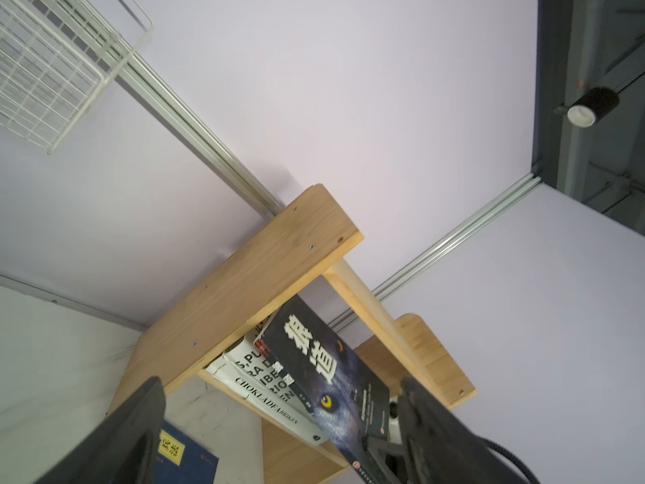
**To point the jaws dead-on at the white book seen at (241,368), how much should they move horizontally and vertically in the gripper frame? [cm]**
5.4cm left and 22.6cm down

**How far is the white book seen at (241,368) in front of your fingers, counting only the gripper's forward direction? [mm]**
196mm

